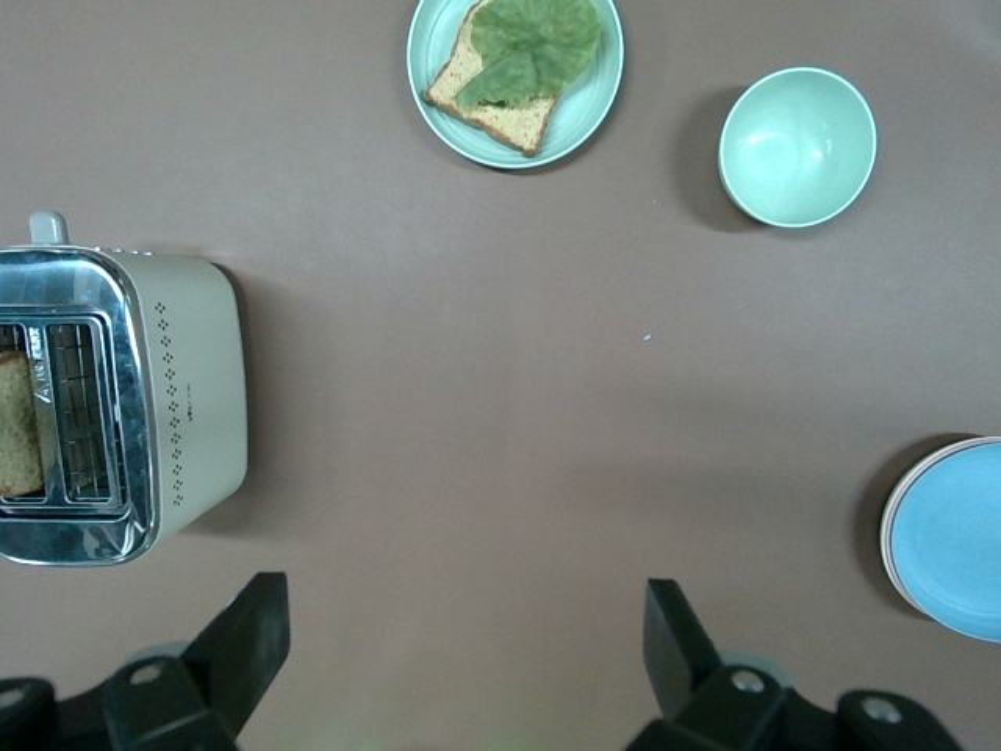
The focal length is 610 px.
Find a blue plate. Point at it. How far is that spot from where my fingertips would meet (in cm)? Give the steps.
Where the fingertips would meet: at (467, 611), depth ≈ 16.4 cm
Blue plate: at (957, 540), depth ≈ 59.9 cm
Ahead = object depth - fingertip depth = 59.9 - 16.4 = 43.5 cm
Right of the fingertips ≈ 46.2 cm
Down from the fingertips ≈ 9.6 cm
Total distance = √(ahead² + right² + down²) = √(43.5² + 46.2² + 9.6²) = 64.2 cm
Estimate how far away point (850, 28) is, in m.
0.560
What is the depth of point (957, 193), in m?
0.576
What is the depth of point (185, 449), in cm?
50.3
